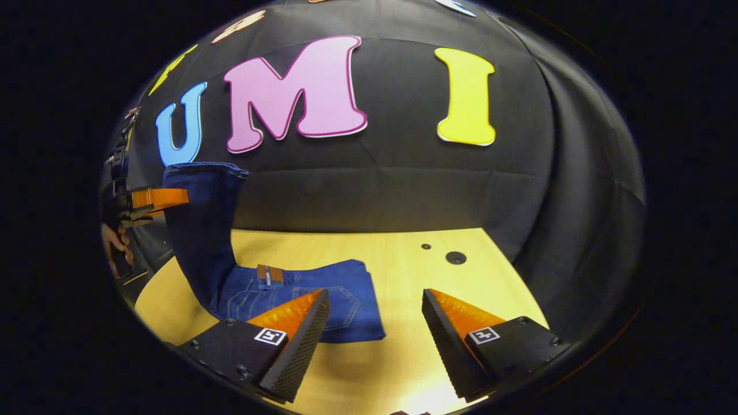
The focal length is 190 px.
Camera distance of the spot at pixel (371, 161)?
Around 15.7 in.

Which one's further back, the spot at pixel (270, 244) or the spot at pixel (475, 142)?
The spot at pixel (270, 244).

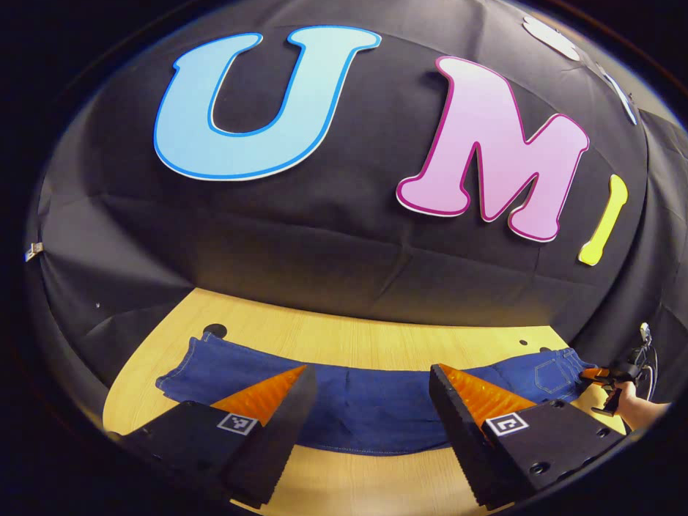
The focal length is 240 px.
Camera distance of the spot at pixel (368, 363)?
Around 16.1 in.

Which one's further back, the spot at pixel (387, 421) or the spot at pixel (550, 309)?
The spot at pixel (550, 309).

